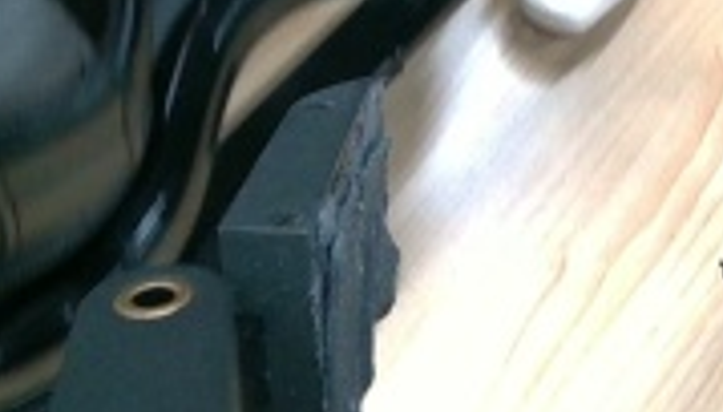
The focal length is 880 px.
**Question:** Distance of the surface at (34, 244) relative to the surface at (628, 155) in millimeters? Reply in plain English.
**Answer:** It's about 245 mm.

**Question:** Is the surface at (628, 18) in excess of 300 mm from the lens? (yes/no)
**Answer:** Yes

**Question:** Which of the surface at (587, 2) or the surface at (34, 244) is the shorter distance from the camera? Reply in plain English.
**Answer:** The surface at (34, 244), by the look of it.

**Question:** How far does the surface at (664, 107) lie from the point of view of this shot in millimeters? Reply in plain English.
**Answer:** That's 368 mm.

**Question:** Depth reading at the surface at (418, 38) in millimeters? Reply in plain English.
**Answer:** 360 mm or so.

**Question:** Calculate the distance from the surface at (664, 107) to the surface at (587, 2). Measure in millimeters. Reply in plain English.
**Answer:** About 60 mm, straight-line.

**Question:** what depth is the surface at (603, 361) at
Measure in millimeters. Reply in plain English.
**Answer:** It's 321 mm away.

